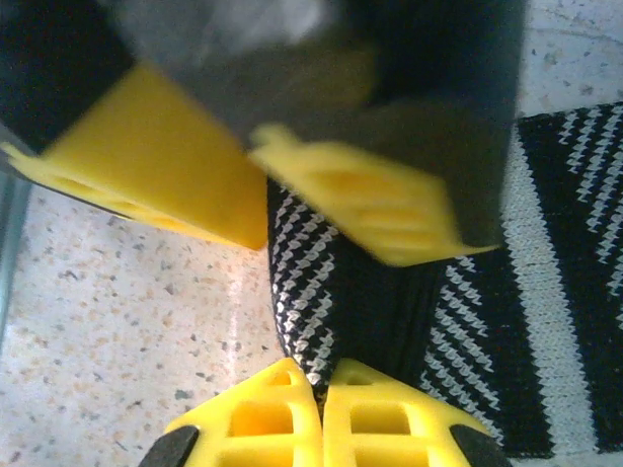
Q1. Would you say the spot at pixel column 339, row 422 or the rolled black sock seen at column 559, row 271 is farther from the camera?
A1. The rolled black sock seen at column 559, row 271

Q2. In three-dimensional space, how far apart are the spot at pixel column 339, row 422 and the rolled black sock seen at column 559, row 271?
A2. 3.0 inches

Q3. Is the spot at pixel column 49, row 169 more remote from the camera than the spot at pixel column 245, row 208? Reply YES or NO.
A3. NO

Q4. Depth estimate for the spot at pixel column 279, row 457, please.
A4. 2.3 inches

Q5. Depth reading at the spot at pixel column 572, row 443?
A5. 3.7 inches

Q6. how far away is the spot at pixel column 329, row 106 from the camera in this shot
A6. 1.2 inches

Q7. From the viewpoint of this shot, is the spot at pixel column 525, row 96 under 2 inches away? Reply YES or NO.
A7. NO

